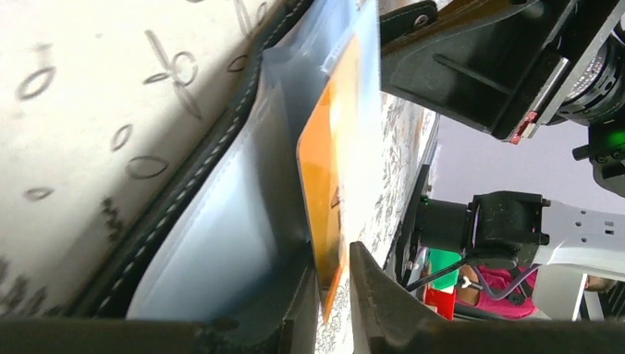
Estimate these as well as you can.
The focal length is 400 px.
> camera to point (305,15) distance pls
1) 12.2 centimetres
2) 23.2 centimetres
1
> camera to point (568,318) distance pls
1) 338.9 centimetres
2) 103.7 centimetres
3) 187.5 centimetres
2
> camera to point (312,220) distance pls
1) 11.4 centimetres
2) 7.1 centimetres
1
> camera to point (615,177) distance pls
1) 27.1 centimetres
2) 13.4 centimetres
1
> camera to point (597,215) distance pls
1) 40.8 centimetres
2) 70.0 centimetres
1
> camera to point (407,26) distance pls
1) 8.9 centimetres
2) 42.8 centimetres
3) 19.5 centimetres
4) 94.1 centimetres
3
